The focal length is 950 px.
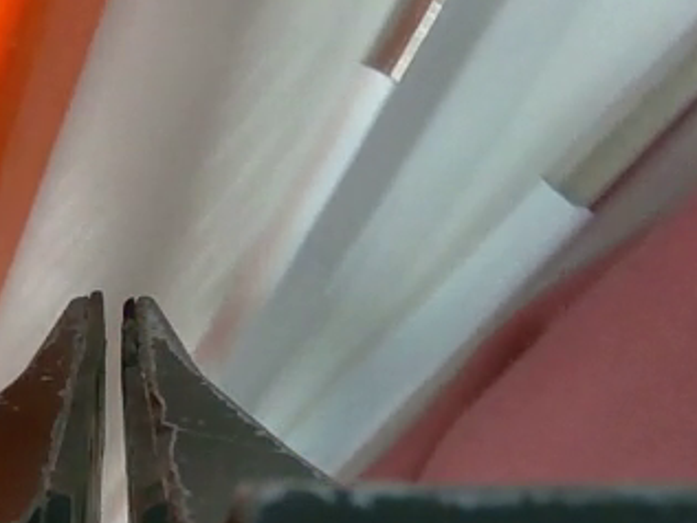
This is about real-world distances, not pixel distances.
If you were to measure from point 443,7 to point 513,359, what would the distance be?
0.07 metres

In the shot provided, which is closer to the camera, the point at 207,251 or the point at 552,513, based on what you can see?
the point at 552,513

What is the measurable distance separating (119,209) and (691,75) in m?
0.11

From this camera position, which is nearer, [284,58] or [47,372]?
[47,372]

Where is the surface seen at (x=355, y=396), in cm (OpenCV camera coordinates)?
(0.0, 2.7, 20.0)

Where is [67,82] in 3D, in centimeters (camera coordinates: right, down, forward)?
(-5.1, -3.3, 16.7)

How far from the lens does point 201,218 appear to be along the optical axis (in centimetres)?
18.9

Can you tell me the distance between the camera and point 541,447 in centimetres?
17.3

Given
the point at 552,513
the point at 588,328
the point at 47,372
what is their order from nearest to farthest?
the point at 552,513
the point at 47,372
the point at 588,328

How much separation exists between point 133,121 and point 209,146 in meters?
0.02

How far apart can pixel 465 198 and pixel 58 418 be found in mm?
117

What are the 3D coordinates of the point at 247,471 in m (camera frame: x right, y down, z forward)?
(-0.009, 0.018, 0.082)

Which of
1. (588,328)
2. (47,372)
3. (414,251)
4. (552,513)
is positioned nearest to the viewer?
(552,513)

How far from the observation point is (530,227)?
0.639 feet

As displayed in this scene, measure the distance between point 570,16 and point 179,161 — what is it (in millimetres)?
77

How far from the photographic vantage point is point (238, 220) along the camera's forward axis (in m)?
0.19

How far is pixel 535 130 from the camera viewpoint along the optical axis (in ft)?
0.63

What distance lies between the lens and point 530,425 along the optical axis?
174 millimetres

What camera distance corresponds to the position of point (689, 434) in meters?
0.17

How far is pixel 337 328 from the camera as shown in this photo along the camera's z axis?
19.6 centimetres

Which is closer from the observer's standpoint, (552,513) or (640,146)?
(552,513)

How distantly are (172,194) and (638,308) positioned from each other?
0.09m

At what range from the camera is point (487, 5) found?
0.18 metres
